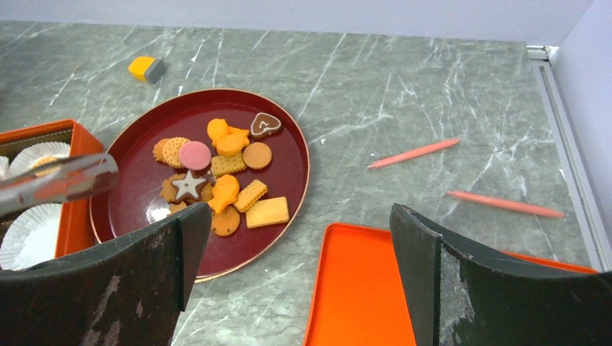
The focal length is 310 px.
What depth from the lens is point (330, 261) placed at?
0.384 m

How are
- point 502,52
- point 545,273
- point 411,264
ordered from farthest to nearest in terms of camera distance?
point 502,52 → point 411,264 → point 545,273

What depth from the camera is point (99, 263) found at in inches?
2.95

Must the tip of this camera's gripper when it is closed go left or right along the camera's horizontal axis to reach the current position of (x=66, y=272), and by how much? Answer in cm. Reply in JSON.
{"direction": "left", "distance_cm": 4.5}

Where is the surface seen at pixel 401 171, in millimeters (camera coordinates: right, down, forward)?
(127, 0, 442)

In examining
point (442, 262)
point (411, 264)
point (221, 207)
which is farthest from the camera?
point (221, 207)

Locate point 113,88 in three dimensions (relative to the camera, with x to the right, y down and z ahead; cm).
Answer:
(-35.3, -14.9, 55.4)

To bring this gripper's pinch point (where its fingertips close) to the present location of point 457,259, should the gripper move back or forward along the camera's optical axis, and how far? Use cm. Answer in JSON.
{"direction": "back", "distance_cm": 6.8}

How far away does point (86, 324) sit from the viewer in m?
0.068

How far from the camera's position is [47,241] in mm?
409

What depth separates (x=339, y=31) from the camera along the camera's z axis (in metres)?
0.596

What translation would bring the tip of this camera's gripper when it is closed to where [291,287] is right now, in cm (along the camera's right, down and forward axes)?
(-1.9, 12.0, 22.4)

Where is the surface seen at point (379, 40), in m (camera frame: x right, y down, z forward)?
(0.127, -0.244, 0.580)

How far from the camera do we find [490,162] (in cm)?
44.3

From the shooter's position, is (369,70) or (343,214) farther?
(369,70)

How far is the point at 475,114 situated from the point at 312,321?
385 mm

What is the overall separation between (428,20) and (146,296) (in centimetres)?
61.5

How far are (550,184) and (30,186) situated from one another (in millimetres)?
600

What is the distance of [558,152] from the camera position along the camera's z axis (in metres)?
0.446

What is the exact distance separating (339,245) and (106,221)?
1.026ft

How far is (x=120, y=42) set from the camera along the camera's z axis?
0.615 m

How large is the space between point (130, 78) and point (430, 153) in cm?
53.2

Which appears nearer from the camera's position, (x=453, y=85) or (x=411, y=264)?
(x=411, y=264)

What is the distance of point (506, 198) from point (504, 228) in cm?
4.3

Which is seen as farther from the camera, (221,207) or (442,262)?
(221,207)

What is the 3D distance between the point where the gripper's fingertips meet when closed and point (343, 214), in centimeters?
27.3

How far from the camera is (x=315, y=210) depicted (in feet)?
1.379
